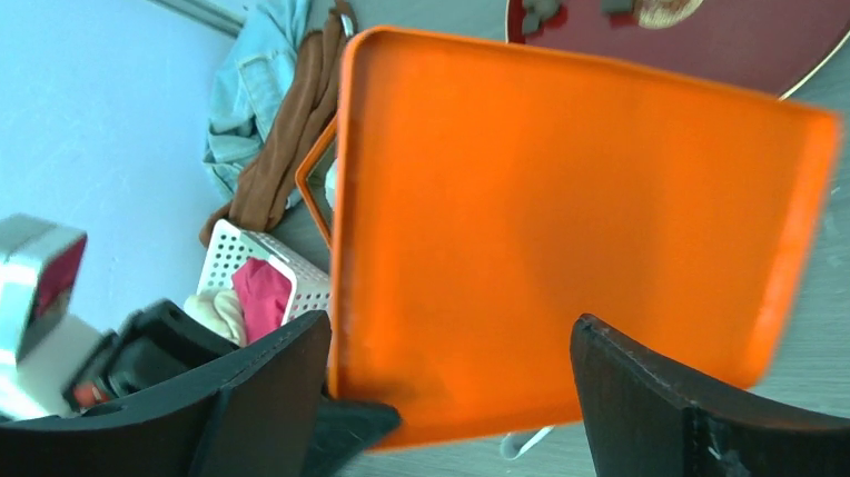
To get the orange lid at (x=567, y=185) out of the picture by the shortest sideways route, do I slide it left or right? right
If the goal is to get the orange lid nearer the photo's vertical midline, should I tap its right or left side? right
